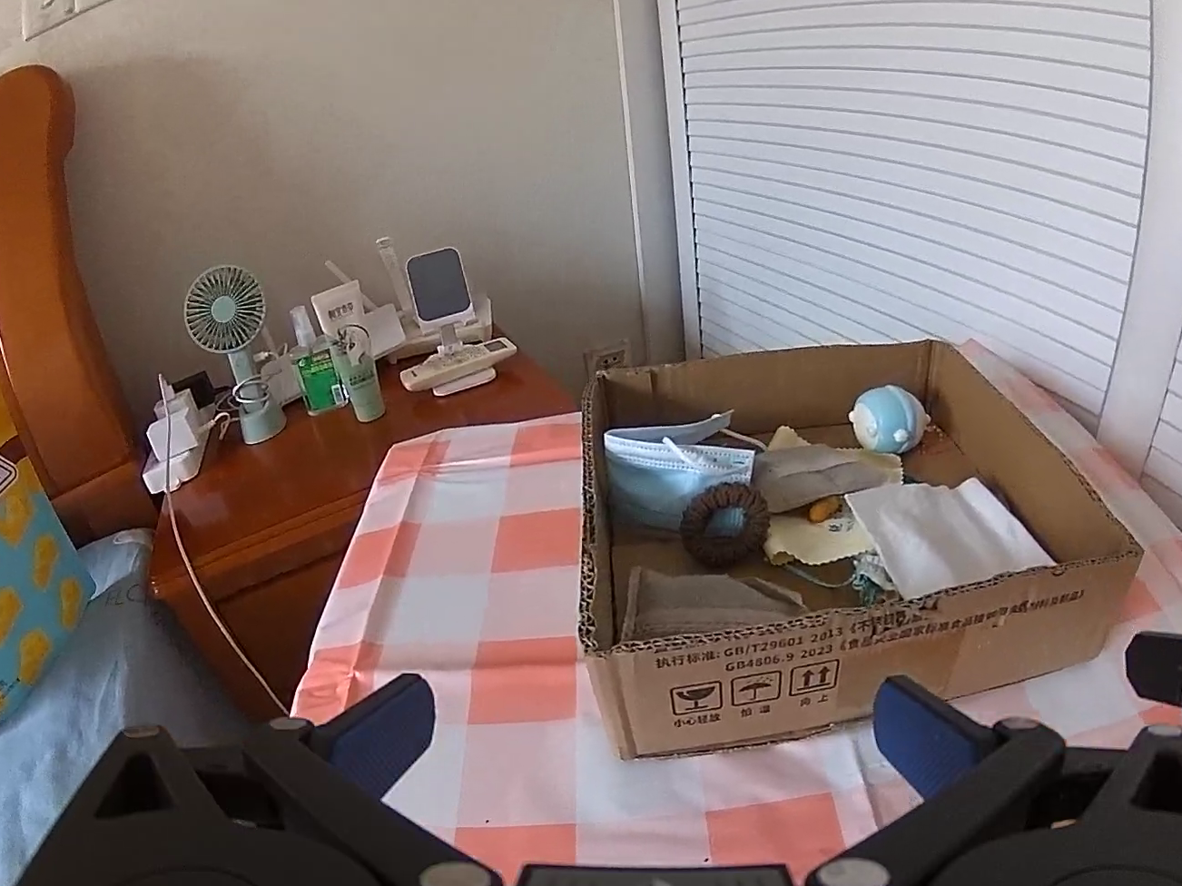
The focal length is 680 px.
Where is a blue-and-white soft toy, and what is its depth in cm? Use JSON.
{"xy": [891, 420], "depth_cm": 41.2}
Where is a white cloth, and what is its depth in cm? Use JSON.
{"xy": [936, 536], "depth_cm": 33.2}
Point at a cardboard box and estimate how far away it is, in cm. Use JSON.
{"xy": [790, 679], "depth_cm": 26.4}
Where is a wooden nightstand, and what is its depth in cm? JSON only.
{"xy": [270, 515], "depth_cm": 58.1}
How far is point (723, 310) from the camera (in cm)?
101.0
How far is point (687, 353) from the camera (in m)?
1.15
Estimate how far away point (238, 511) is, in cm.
59.0
